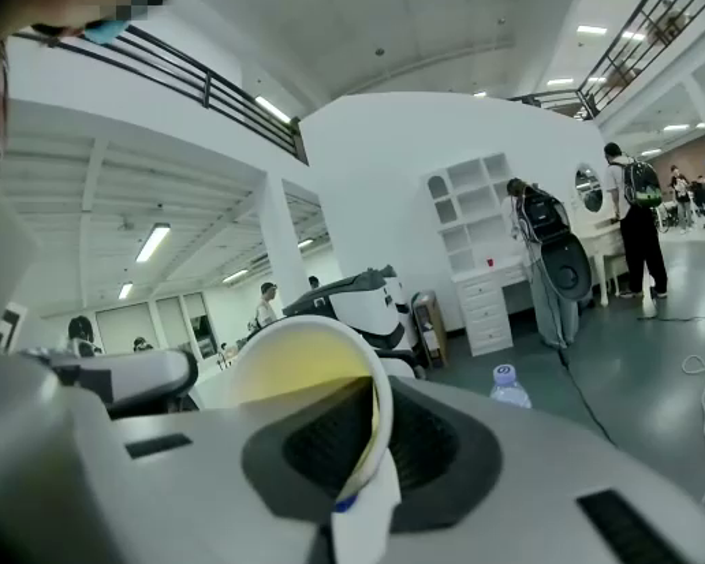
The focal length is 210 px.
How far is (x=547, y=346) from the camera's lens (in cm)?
125.0

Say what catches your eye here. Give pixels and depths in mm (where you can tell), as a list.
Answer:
- water bottle (507, 385)
- yellow cup (297, 362): 126 mm

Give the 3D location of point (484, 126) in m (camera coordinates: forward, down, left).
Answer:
(1.715, -1.809, -1.473)

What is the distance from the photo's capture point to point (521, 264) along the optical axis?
4.573ft

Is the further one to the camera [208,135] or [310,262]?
[310,262]

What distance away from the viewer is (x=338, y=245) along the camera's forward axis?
2638 millimetres

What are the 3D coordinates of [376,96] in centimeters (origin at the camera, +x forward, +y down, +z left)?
(215.5, -248.5, -25.3)

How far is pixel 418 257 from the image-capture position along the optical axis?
2.254 meters

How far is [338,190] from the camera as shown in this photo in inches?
99.97

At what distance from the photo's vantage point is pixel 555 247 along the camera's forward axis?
39.68 inches

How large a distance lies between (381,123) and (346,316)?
244.8cm

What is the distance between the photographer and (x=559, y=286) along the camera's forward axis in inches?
40.36

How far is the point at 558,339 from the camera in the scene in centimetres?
114.6

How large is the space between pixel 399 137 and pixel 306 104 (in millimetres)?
2893

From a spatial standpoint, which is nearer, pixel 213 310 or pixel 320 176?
pixel 320 176

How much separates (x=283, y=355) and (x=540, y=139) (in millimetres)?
3049

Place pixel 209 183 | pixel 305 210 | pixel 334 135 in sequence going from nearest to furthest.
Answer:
1. pixel 209 183
2. pixel 334 135
3. pixel 305 210

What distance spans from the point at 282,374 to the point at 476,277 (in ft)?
5.924
